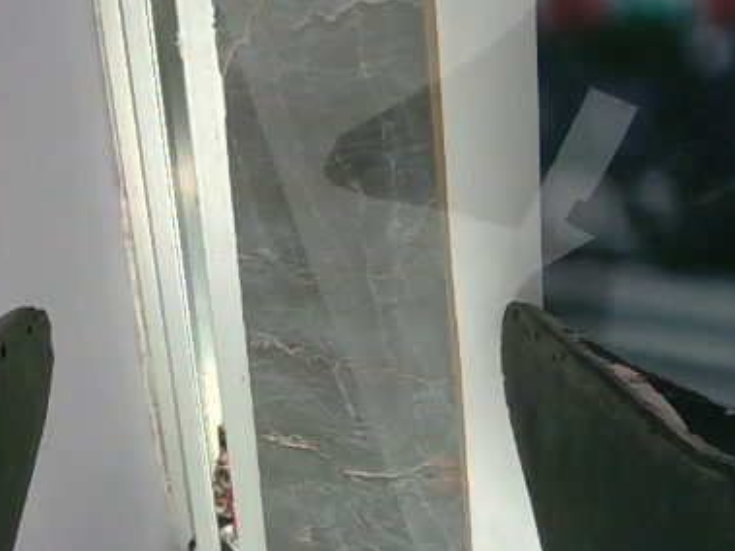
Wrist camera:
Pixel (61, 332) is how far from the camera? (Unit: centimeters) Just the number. 26.0
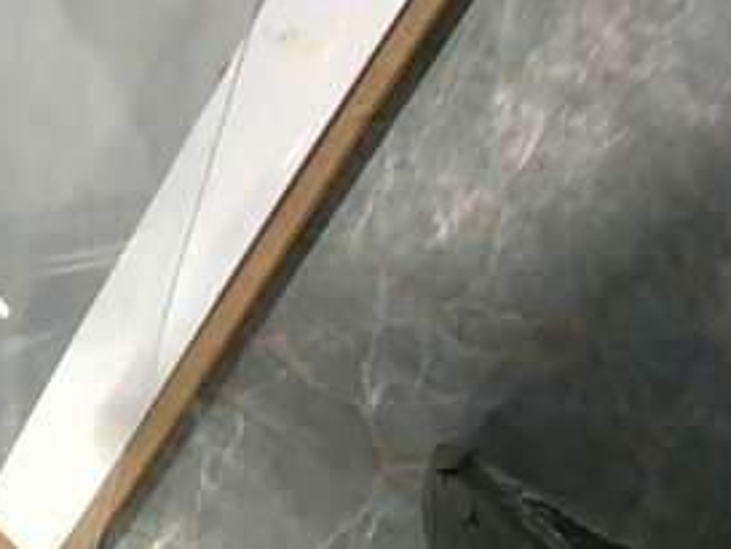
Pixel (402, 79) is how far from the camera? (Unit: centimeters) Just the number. 14.8
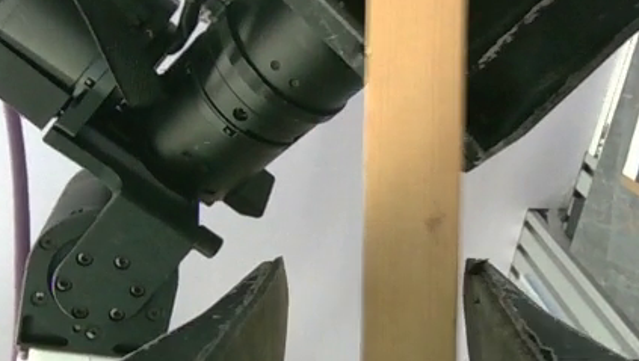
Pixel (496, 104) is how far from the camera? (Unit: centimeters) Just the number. 18.3
